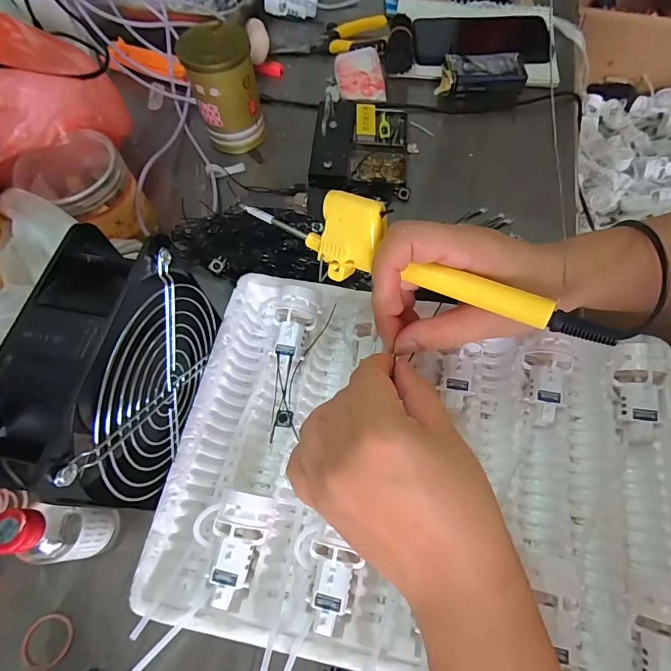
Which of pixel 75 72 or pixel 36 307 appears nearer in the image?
pixel 36 307

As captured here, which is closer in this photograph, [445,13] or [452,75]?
[452,75]

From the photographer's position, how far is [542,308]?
0.21 meters

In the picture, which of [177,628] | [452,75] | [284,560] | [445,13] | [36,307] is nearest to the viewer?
[36,307]

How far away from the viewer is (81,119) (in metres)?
0.35

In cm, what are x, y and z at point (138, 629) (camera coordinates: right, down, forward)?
(-11.4, 17.0, 23.5)

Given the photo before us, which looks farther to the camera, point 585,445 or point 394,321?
point 585,445

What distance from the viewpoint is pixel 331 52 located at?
1.713ft

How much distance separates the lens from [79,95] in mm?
348

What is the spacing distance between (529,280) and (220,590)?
0.849 ft

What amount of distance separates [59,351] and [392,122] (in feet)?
1.36

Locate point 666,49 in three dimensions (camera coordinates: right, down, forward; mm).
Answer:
(587, -507, 719)

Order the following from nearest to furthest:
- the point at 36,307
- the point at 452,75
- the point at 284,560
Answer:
the point at 36,307
the point at 284,560
the point at 452,75

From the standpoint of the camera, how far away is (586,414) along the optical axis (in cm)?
31.8

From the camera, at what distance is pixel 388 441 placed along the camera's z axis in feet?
0.61

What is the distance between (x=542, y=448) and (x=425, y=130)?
0.37 meters

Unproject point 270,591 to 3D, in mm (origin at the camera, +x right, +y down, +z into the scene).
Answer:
(-44, 175, 276)

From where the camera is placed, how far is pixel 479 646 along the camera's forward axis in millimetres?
170

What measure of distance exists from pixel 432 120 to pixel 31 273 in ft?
1.46

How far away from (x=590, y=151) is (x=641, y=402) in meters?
0.67

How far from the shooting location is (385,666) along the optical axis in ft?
0.76

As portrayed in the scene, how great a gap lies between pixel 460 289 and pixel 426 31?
0.47 m

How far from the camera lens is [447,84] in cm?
46.2
